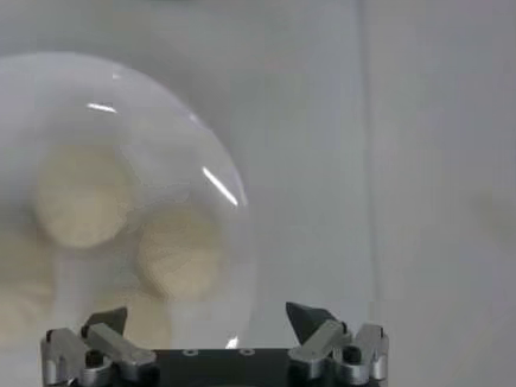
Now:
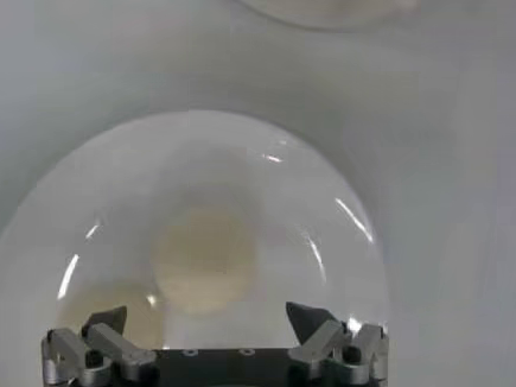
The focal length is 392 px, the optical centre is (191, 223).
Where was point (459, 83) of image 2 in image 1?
[277, 48]
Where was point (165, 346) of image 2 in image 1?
[55, 285]
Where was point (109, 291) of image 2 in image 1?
out of view
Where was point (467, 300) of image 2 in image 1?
[314, 222]
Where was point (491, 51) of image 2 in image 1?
[295, 26]
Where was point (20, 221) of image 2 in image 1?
out of view
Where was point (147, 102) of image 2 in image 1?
[8, 50]
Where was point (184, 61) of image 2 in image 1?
[41, 14]
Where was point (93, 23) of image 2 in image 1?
out of view
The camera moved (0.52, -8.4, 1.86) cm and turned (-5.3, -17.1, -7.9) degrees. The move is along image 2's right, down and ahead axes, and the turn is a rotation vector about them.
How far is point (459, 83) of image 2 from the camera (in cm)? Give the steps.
In image 1: (277, 48)
Lens distortion: small
Without the rotation = (277, 48) rotated by (5.3, 17.1, 7.9) degrees = (453, 0)
Shift in y = 0 - 83 = -83 px
Pixels from centre = 0 - 223 = -223 px
Depth = (focal length * move down - pixels from centre * move ahead) / shift = (392 * (-8.4) - (-223) * 1.86) / (-83) = (-3292.8 - (-414.78)) / (-83) = -2878.02 / (-83) = 34.7 cm
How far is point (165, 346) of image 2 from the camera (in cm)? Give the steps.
In image 1: (55, 285)
Lens distortion: small
Without the rotation = (55, 285) rotated by (5.3, 17.1, 7.9) degrees = (173, 235)
Shift in y = 235 - 346 = -111 px
Pixels from centre = 235 - 223 = 12 px
Depth = (focal length * move down - pixels from centre * move ahead) / shift = (392 * (-8.4) - 12 * 1.86) / (-111) = (-3292.8 - 22.32) / (-111) = -3315.12 / (-111) = 29.9 cm
